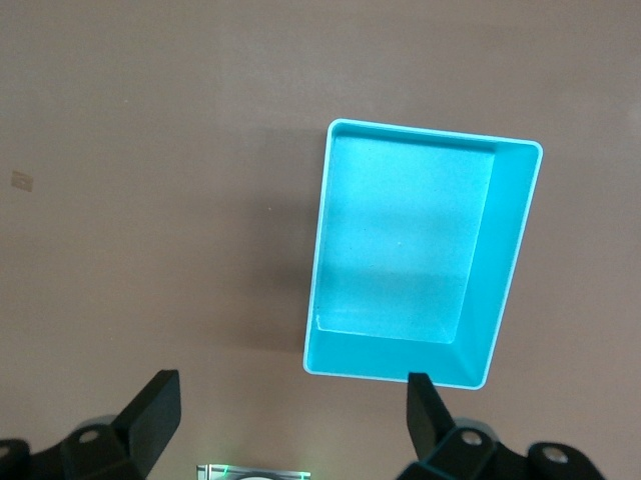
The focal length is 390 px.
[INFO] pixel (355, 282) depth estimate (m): 0.579
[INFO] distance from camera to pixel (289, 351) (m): 0.610
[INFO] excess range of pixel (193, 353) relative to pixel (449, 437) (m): 0.506
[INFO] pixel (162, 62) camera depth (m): 0.501
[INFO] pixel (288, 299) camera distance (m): 0.587
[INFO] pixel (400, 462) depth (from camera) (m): 0.664
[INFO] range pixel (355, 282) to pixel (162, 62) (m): 0.399
